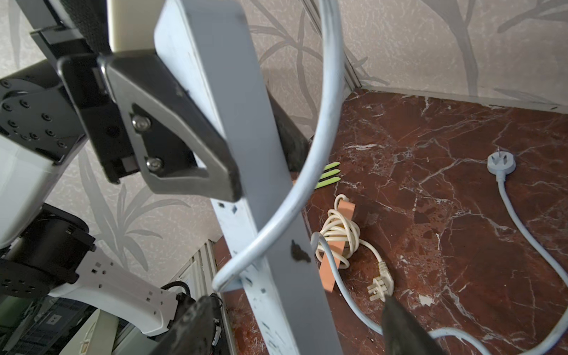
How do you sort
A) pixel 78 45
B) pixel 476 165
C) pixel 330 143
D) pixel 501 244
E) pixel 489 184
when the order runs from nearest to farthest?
pixel 330 143 < pixel 78 45 < pixel 501 244 < pixel 489 184 < pixel 476 165

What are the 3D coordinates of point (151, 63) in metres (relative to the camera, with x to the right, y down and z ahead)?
(-0.059, -0.048, 0.109)

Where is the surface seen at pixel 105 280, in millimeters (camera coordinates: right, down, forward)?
(-271, 146, 381)

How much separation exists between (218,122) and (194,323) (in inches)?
2.56

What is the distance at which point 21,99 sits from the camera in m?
0.179

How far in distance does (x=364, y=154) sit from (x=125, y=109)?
0.570 m

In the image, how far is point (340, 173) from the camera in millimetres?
623

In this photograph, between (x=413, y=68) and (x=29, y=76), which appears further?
(x=413, y=68)

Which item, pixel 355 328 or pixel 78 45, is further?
pixel 355 328

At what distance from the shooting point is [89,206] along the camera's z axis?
0.677 m

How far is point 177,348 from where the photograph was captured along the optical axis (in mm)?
70

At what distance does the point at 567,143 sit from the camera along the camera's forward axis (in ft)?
1.130

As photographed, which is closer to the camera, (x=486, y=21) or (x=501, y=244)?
(x=501, y=244)

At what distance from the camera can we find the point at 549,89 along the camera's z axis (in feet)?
1.294

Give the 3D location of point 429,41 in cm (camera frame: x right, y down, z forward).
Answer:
(32.5, -28.3, 50.7)

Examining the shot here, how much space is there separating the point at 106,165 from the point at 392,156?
1.775ft

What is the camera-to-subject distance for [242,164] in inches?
3.75

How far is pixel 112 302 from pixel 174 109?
419mm

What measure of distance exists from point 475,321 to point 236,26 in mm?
415

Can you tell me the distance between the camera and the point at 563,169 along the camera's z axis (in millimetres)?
331

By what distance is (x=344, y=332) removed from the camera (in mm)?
403

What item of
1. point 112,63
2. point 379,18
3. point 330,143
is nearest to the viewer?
point 330,143

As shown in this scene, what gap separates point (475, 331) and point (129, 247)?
33.49 inches
